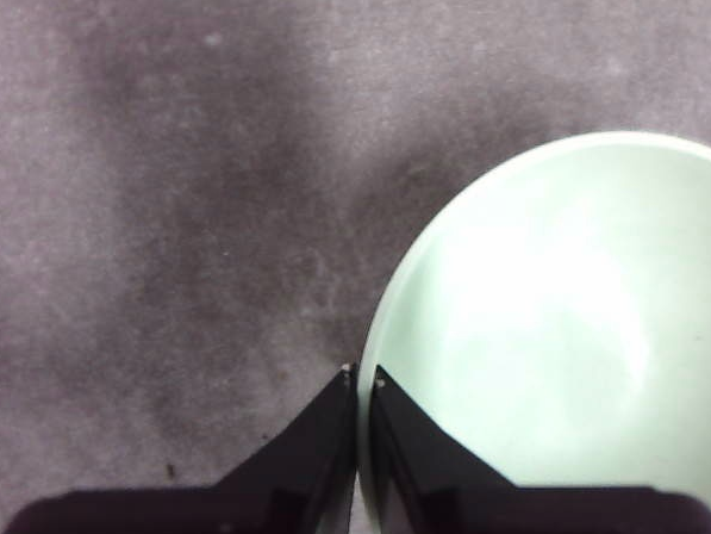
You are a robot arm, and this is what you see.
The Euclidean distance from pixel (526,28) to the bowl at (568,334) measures 12.1 centimeters.
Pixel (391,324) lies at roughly 13.7 centimeters from the camera.
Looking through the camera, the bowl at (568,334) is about 16.4 centimeters away.
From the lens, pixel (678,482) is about 15.3 centimeters away.
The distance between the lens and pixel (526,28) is 20.9 centimeters.
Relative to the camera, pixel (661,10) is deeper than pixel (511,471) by 6.4 centimeters.
